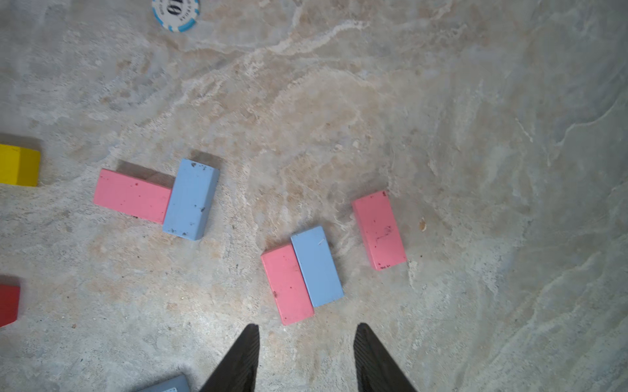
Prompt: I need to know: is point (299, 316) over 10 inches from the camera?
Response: No.

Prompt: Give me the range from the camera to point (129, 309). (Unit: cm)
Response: 19.9

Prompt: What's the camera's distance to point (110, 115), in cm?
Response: 19.8

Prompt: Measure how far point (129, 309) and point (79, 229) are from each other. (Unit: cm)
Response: 8.1

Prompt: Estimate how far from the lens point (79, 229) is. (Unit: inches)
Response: 7.8

